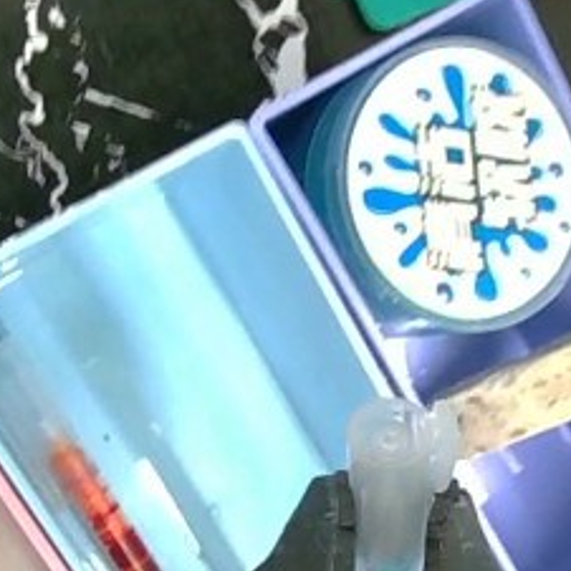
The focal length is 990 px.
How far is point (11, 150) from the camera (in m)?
0.246
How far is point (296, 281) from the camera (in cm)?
21.6
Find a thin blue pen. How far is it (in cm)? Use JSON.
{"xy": [390, 498], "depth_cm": 13.4}
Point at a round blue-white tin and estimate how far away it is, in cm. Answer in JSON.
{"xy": [445, 208], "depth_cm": 21.4}
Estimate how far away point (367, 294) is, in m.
0.211
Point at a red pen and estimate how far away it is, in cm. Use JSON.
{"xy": [104, 524], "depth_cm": 24.9}
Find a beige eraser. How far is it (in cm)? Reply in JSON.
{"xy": [539, 385], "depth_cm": 26.8}
